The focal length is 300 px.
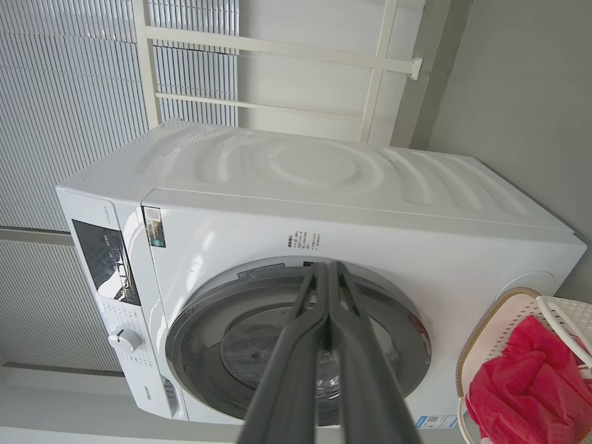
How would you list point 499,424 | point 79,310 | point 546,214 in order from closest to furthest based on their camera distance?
point 499,424 → point 546,214 → point 79,310

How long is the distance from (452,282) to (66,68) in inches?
61.72

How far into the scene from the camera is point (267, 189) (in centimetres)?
53.4

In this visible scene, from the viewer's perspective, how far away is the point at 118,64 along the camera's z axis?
4.150ft

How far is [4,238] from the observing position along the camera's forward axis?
1610 mm

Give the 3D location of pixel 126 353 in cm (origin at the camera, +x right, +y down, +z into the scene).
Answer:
(-33.8, 26.2, 60.5)

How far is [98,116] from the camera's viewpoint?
1354mm

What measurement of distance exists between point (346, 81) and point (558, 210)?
96.4cm

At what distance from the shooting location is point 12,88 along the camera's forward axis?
50.96 inches

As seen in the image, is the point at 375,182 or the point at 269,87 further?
the point at 269,87

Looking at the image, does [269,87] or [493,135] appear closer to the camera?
[493,135]

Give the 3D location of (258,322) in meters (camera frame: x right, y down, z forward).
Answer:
(-0.068, 0.178, 0.532)

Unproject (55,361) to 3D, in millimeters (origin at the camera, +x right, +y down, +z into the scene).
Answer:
(-1597, 921, 2007)

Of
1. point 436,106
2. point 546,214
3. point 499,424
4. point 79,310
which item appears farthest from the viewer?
point 79,310

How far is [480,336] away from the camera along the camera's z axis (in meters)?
0.530

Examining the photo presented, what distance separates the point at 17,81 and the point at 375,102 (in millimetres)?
1442

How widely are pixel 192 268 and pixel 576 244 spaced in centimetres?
62.4

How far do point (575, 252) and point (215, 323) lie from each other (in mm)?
611

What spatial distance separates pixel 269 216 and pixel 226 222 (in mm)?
63

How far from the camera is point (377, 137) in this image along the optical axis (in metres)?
1.373

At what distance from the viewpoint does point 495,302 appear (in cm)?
50.1

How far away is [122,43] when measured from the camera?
48.09 inches
